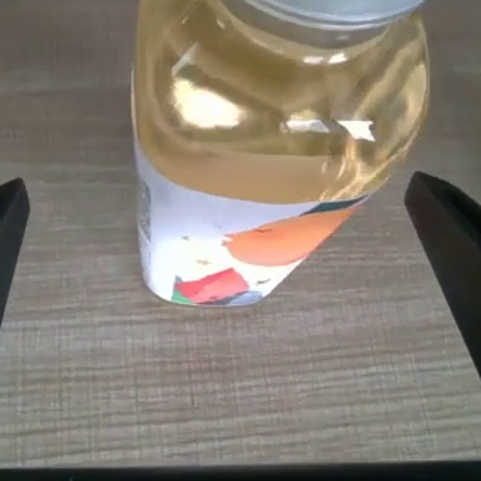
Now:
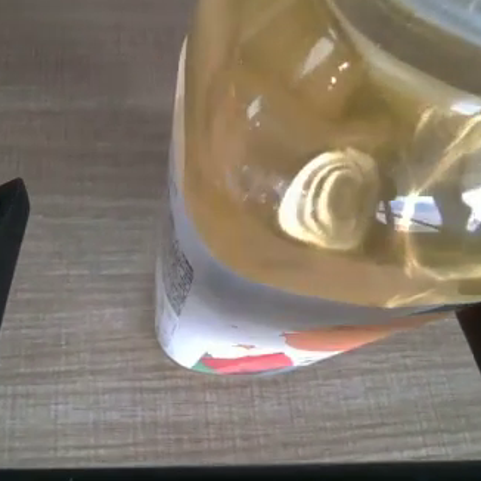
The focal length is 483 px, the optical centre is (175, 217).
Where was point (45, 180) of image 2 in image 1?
[45, 151]
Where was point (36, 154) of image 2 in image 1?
[36, 129]
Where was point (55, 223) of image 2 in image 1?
[55, 187]
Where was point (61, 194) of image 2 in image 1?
[59, 162]
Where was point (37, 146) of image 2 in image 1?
[37, 122]
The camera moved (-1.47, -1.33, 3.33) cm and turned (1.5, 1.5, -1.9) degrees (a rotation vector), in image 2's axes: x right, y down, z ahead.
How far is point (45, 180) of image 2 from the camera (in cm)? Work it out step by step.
In image 1: (45, 151)
Lens distortion: small
Corrected for the turn = (45, 151) rotated by (-1.5, -1.5, 1.9) degrees = (34, 159)
Disparity in y = 159 - 180 = -21 px
Pixels from centre = 159 - 217 = -58 px
Depth = (focal length * move down - pixels from centre * move ahead) / disparity = (483 * (-1.33) - (-58) * 3.33) / (-21) = (-642.39 - (-193.14)) / (-21) = -449.25 / (-21) = 21.4 cm
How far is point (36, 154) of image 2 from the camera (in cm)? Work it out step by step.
In image 1: (36, 129)
Lens distortion: small
Corrected for the turn = (36, 129) rotated by (-1.5, -1.5, 1.9) degrees = (26, 137)
Disparity in y = 137 - 154 = -17 px
Pixels from centre = 137 - 217 = -80 px
Depth = (focal length * move down - pixels from centre * move ahead) / disparity = (483 * (-1.33) - (-80) * 3.33) / (-17) = (-642.39 - (-266.4)) / (-17) = -375.99 / (-17) = 22.1 cm
